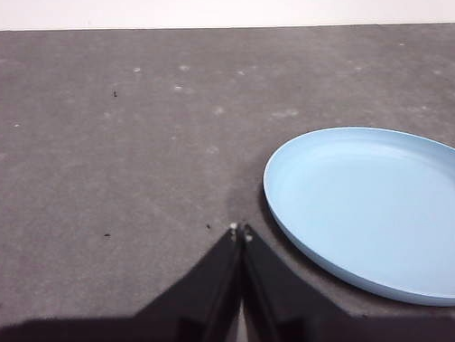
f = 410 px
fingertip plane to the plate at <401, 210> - 0.181 m
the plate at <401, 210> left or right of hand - right
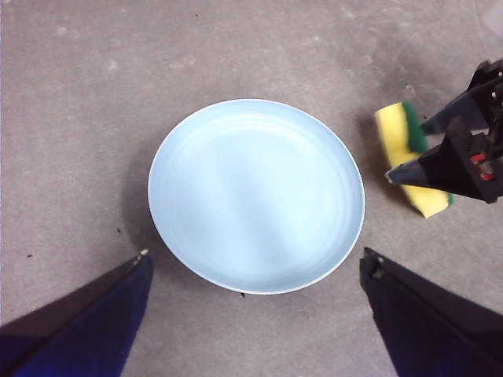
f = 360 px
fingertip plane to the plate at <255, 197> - 0.210 m
